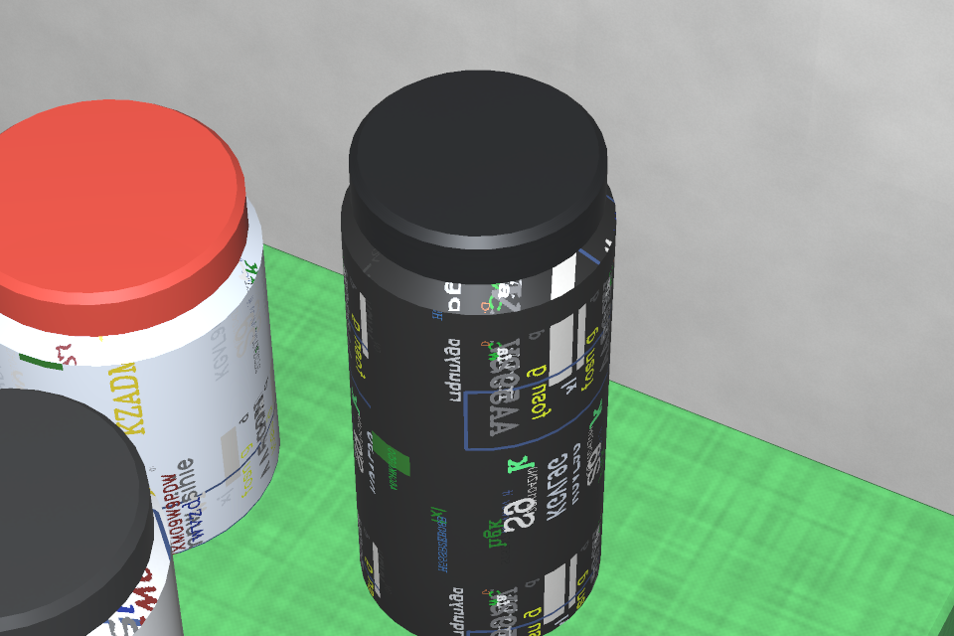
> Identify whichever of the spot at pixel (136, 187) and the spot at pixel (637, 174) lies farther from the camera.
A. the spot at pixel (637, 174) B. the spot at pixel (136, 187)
A
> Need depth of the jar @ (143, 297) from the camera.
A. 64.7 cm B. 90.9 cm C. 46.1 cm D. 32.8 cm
A
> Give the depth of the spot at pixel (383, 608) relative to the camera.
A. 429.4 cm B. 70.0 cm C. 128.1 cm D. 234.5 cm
B
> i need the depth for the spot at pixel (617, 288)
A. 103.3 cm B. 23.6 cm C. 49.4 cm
A
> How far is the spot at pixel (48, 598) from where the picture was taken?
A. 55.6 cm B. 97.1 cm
A
